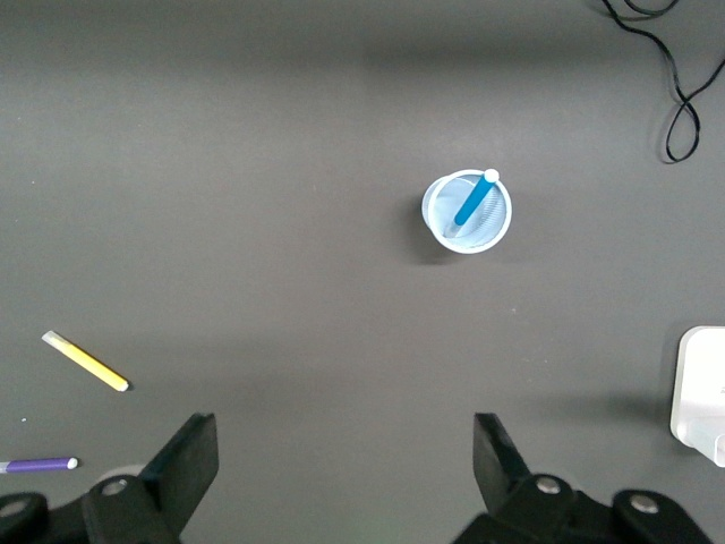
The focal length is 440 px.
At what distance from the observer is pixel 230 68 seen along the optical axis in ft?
1.80

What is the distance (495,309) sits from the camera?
58.7 centimetres

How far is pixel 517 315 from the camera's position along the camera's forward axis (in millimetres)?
587

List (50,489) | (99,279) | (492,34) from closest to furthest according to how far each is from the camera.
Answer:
(492,34)
(99,279)
(50,489)

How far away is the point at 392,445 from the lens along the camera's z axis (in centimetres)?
62.0

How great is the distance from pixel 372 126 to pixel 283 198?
14.6 centimetres

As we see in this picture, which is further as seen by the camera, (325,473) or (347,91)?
(325,473)

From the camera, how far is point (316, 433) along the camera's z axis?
62.0 centimetres

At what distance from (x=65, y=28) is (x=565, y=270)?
0.71 meters

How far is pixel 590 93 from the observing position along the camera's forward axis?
0.54 metres

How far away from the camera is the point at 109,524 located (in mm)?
89

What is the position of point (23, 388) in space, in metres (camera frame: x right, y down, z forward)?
(-0.490, 0.164, 0.621)

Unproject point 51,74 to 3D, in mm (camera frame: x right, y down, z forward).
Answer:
(-401, -255, 555)

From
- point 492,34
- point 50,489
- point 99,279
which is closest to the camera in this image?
point 492,34

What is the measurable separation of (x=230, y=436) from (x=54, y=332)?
0.28 meters

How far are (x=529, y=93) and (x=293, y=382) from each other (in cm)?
48.8

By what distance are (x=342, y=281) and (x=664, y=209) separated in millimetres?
428

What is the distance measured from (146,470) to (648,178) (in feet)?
2.07

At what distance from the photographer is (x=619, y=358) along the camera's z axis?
592 millimetres

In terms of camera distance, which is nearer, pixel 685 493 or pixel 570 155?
pixel 570 155

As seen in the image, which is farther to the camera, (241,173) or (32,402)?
(32,402)

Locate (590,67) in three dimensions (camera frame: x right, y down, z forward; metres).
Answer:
(0.279, -0.255, 0.537)

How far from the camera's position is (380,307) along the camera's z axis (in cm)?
59.0
